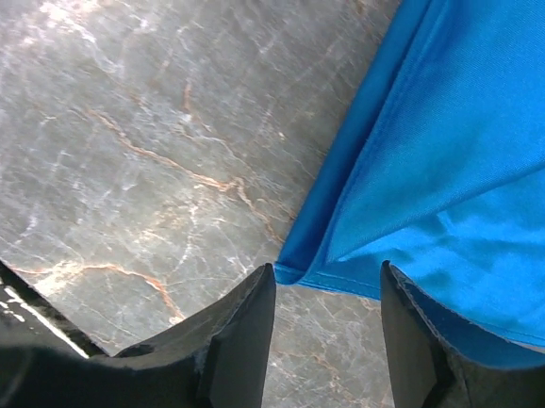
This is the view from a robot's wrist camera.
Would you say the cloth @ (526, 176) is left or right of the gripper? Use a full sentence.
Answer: Horizontally, the cloth is offset from the gripper to the right.
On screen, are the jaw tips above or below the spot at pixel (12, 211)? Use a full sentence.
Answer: In the photo, the jaw tips are below the spot at pixel (12, 211).
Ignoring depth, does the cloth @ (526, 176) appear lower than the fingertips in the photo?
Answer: No.
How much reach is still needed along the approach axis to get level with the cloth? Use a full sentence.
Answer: Measured along the approach axis, the fingertips are short of the cloth by 6.2 centimetres.
